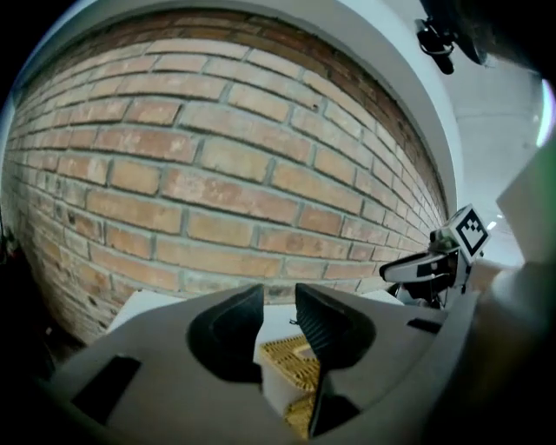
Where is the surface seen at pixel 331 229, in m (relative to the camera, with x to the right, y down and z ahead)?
(0.115, 0.017, 0.272)

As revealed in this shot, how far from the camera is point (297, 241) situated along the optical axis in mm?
252

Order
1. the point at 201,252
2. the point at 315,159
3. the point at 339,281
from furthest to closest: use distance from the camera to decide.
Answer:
the point at 339,281, the point at 315,159, the point at 201,252

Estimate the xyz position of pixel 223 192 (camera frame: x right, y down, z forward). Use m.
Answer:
(-0.084, -0.045, 0.193)

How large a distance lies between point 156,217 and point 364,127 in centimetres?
47.6

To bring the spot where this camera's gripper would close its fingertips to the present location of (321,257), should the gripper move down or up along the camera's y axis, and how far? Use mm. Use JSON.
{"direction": "down", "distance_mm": 28}

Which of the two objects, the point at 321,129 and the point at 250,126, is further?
the point at 321,129

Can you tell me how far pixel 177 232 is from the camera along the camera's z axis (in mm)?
182

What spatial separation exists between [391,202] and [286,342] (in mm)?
460

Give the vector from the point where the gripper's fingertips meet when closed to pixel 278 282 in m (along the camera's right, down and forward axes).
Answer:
(-0.007, 0.073, 0.149)

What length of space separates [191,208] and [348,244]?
0.341 metres

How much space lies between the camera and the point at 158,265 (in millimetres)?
179

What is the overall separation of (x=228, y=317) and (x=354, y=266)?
368mm

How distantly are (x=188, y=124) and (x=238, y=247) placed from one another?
0.715 feet

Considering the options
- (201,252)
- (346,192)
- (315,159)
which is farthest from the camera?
(346,192)

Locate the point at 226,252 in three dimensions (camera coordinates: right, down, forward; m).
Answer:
(-0.089, 0.054, 0.214)

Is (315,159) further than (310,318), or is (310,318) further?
(315,159)

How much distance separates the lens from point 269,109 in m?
0.186

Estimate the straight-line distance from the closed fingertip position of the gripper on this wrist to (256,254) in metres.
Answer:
0.130

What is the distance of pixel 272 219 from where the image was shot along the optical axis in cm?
22.6

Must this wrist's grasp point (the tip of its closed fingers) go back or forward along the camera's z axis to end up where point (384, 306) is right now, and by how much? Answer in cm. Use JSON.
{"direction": "back", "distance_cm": 6.2}

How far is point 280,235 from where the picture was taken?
23.8cm

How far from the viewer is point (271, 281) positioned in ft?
0.832

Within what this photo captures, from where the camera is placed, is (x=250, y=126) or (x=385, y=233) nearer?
(x=250, y=126)

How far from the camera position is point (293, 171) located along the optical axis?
22.1 cm

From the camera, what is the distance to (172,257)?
18.5cm

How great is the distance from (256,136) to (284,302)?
344 millimetres
